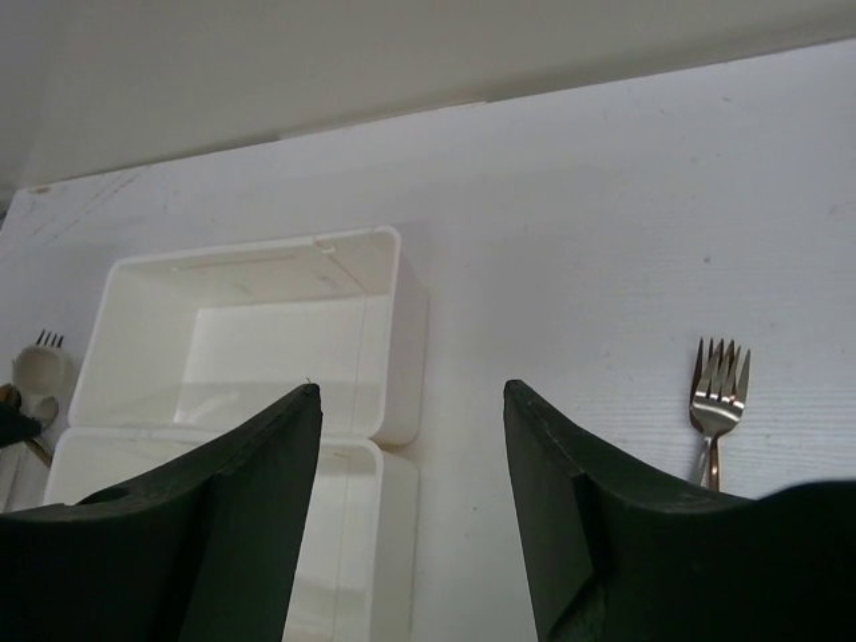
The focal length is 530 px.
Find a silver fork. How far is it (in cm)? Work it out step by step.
Location: (717, 401)
Endpoints: (707, 471), (726, 348)
Size in pixels = sqrt((726 - 707)^2 + (471 - 348)^2) = 124 px
Real size: about 7.8 cm
Depth = focal length * real size / size in pixels = 530 * 7.8 / 124 = 33.3 cm
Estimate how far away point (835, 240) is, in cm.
34.1
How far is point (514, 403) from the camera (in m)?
0.129
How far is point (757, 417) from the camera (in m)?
0.323
